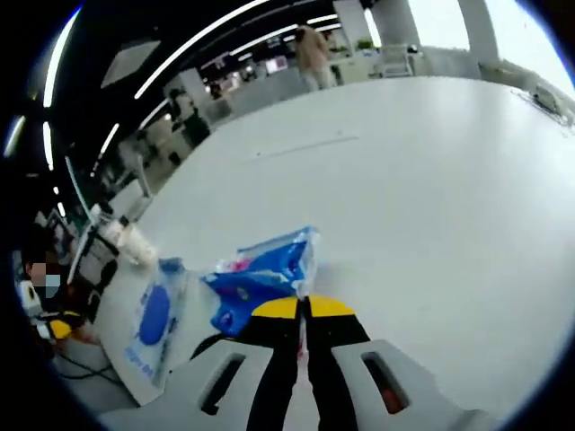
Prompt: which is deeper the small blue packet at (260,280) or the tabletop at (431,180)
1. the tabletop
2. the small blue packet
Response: 1.

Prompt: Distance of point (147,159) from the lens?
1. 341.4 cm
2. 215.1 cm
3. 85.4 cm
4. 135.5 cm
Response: 1.

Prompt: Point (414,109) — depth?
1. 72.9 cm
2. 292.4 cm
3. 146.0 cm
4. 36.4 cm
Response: 4.

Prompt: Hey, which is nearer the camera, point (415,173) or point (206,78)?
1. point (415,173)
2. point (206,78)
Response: 1.

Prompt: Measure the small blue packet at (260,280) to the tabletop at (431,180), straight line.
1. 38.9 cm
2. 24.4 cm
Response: 2.

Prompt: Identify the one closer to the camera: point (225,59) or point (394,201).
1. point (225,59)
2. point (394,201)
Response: 2.

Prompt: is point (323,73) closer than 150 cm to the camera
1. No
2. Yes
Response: 1.

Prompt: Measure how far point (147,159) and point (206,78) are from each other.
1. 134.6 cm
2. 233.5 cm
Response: 2.

